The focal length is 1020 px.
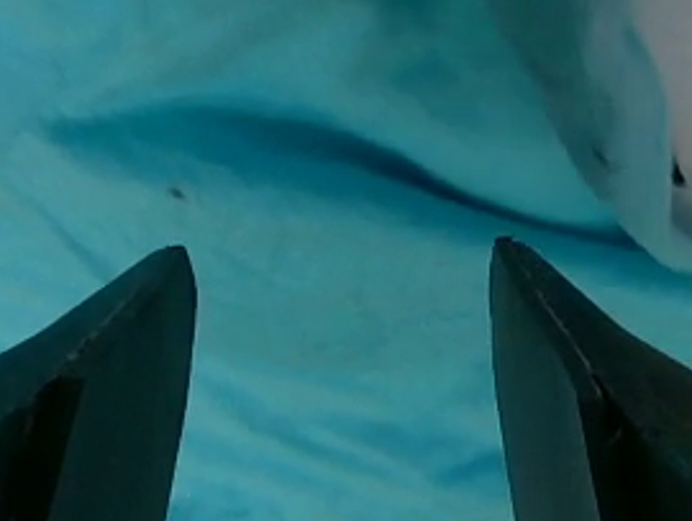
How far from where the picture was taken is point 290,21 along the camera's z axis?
6.82 inches

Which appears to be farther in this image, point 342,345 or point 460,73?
point 342,345

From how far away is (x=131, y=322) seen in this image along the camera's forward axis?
0.364 feet

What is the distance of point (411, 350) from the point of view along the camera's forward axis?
25.3cm

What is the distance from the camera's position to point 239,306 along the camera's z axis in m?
0.252

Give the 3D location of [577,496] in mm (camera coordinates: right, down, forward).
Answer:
(18, 18, 82)

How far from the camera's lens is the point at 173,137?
0.213 meters

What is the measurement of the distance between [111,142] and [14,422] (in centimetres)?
14.2

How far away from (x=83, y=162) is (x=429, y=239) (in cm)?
8.0

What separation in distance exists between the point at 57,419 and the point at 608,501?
0.045 m

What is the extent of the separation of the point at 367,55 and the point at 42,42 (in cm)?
7.5

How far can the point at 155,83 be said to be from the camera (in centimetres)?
20.4

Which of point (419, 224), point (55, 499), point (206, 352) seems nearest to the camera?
point (55, 499)

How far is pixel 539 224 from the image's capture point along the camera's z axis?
198mm

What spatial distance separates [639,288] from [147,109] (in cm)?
10.7

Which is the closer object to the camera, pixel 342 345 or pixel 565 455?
pixel 565 455

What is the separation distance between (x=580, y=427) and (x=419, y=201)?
12.3 cm

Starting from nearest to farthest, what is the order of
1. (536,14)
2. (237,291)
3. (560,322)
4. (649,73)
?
(560,322)
(536,14)
(649,73)
(237,291)

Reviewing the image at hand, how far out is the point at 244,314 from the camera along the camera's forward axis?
25.6 cm

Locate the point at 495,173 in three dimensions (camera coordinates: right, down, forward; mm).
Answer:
(28, -17, 190)

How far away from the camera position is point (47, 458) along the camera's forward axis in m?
0.084

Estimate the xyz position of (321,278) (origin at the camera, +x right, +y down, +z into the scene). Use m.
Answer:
(-0.005, 0.004, 0.227)

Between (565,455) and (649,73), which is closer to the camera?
(565,455)
